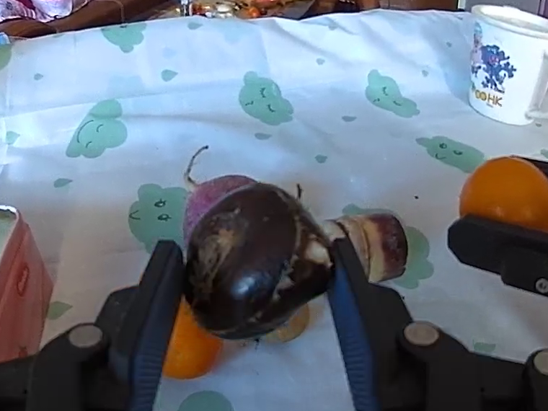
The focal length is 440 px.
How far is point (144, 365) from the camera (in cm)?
7.5
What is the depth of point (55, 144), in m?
0.329
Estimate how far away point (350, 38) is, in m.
0.428
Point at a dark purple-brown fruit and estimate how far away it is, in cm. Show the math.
Position in the image: (259, 259)
Endpoints: (192, 309), (309, 215)
Size in pixels = sqrt((309 - 192)^2 + (309 - 215)^2) = 150 px
Actual size ≈ 3.8 cm
Distance from the camera = focal length * actual size / size in pixels = 440 * 3.8 / 150 = 11.1 cm
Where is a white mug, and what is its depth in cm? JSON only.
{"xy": [516, 51], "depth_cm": 33.3}
